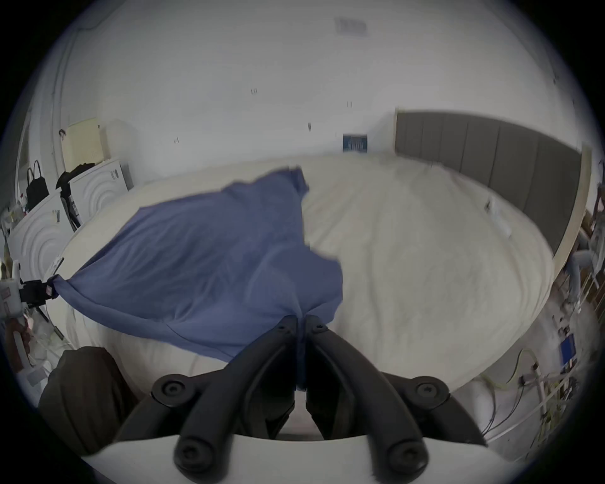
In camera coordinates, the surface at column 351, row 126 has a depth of 1.02 metres.
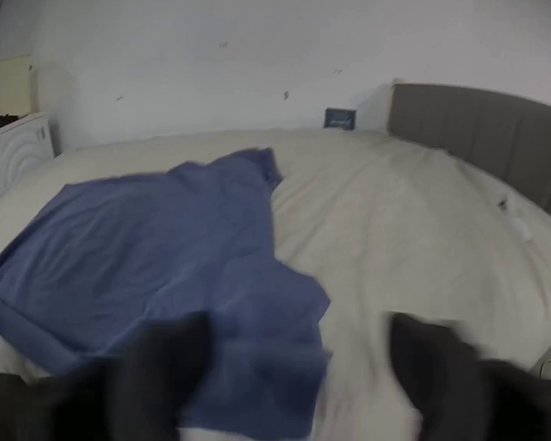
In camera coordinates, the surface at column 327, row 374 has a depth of 0.15 metres.
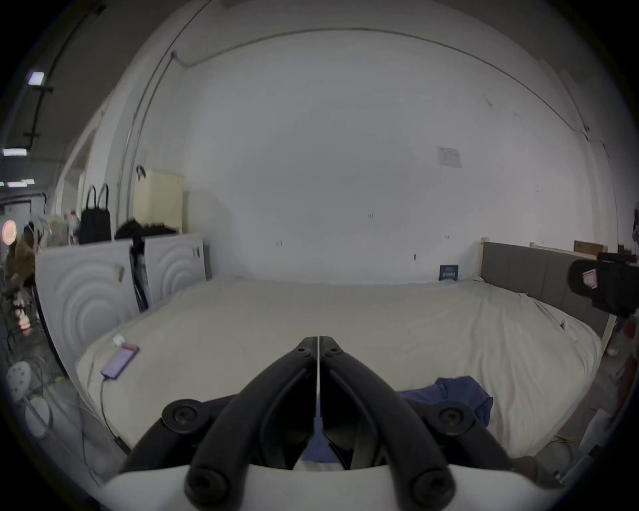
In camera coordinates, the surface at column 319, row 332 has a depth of 0.61 metres.
